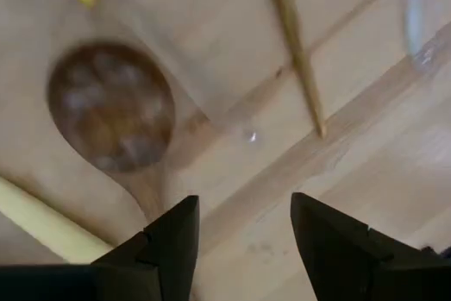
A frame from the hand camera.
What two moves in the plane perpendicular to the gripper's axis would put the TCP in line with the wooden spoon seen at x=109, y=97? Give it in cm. left: 7 cm, up: 3 cm
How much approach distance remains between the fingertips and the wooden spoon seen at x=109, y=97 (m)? 0.05 m
